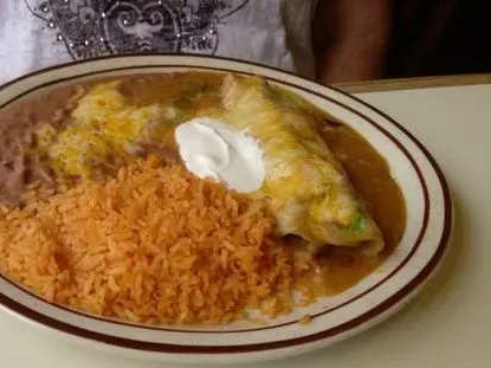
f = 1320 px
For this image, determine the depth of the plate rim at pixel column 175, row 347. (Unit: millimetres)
Roughly 692 millimeters.
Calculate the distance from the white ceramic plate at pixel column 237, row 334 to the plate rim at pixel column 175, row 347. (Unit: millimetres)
Roughly 36 millimeters.
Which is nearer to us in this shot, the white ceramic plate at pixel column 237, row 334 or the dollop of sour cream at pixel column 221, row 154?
The white ceramic plate.
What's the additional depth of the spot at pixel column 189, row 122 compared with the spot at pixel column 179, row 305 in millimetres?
Roughly 131 millimeters.
